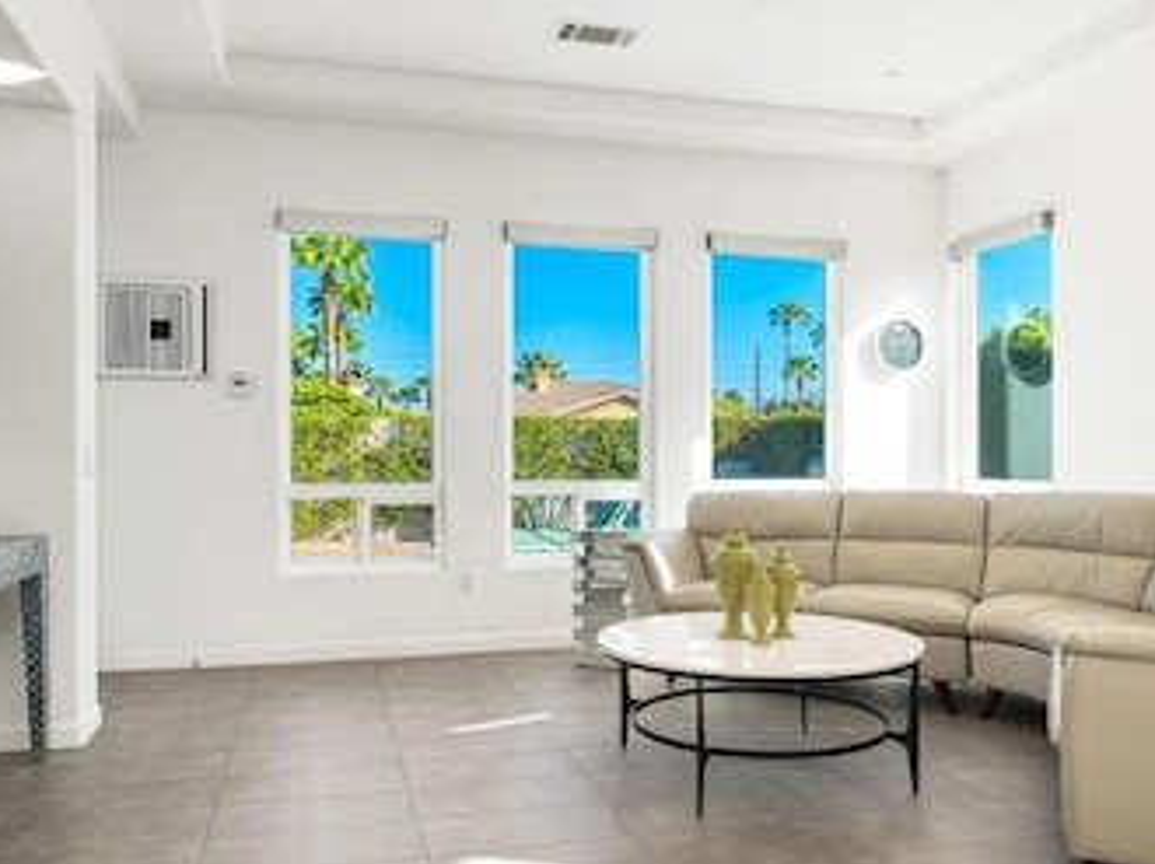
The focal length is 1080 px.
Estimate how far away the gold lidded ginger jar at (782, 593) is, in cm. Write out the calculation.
Edges: (780, 547), (788, 639)
Actual size ≈ 32.0 cm
Apparent size = √((788 − 780)² + (639 − 547)²) = 92 px
Depth = focal length × actual size / apparent size = 1080 × 32.0 / 92 = 375.7 cm
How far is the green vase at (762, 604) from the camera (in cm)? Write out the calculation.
Edges: (760, 565), (763, 643)
Actual size ≈ 26.6 cm
Apparent size = √((763 − 760)² + (643 − 565)²) = 78 px
Depth = focal length × actual size / apparent size = 1080 × 26.6 / 78 = 368.3 cm
